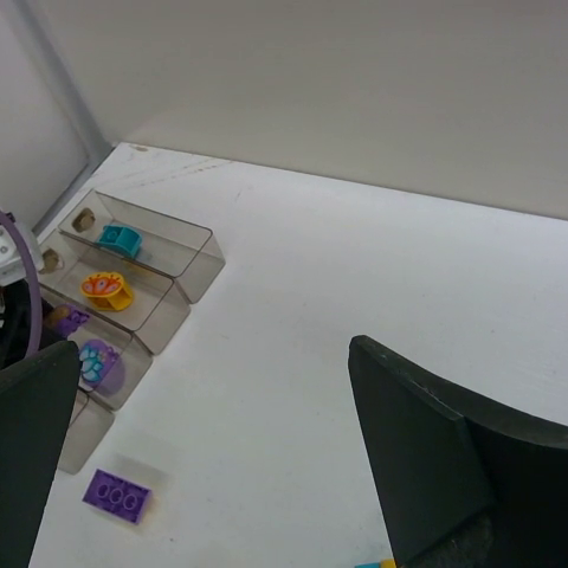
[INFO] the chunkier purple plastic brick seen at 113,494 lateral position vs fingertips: 10.3 cm left.
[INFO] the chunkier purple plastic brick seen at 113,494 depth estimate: 43.5 cm.
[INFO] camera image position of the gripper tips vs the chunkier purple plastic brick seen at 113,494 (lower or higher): Higher.
